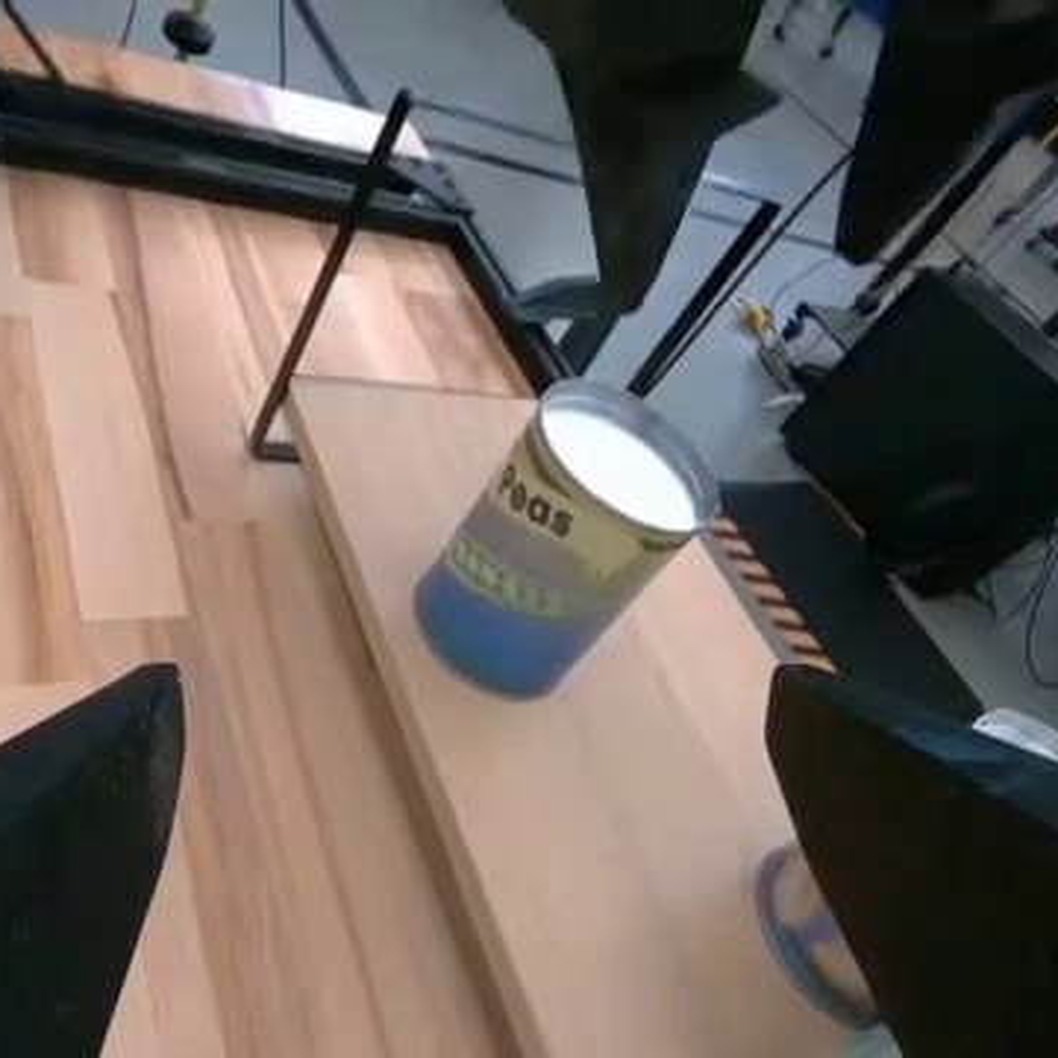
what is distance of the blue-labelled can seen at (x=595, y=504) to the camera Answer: 28.8 centimeters
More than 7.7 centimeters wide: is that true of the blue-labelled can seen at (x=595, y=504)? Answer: nope
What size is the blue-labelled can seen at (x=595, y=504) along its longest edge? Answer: 11.5 centimeters
